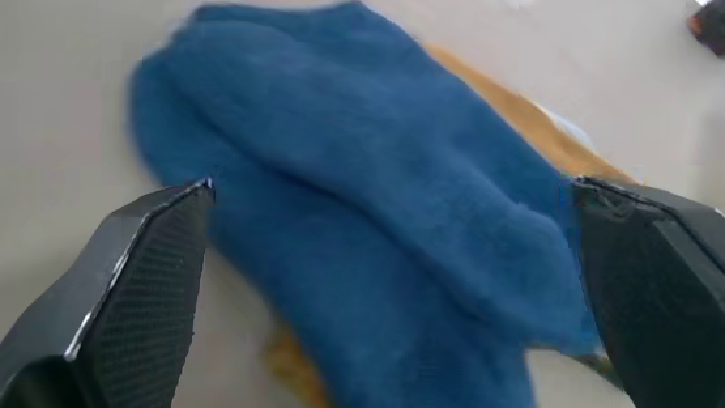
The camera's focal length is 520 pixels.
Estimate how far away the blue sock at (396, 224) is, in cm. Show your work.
True span ≈ 17.1 cm
Endpoints: (225, 5), (535, 401)
Apparent span = √((535 − 225)² + (401 − 5)²) = 503 px
Distance = focal length × true span / apparent span = 520 × 17.1 / 503 = 17.7 cm
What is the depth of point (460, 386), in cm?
14.6
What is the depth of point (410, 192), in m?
0.167
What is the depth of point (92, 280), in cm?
6.3
